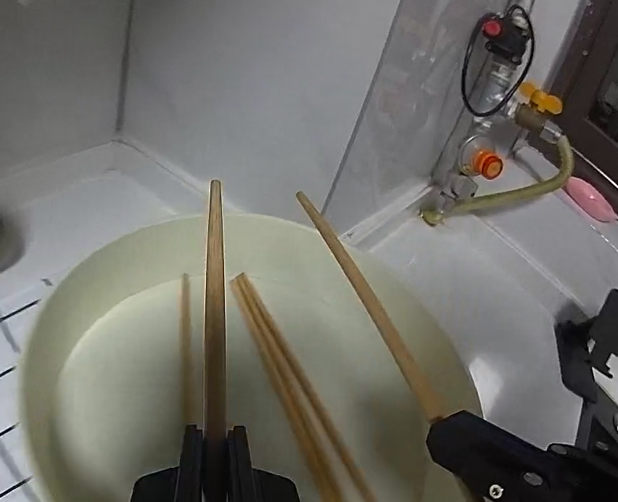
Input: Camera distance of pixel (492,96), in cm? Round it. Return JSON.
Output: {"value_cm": 48}
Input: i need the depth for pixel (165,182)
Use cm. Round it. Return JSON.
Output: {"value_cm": 44}
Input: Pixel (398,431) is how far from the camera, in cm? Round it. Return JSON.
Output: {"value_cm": 30}
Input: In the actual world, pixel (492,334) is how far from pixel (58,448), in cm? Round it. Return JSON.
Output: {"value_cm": 45}
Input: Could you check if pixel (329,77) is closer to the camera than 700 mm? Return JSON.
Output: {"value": true}
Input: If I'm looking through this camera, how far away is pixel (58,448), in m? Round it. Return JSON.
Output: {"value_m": 0.21}
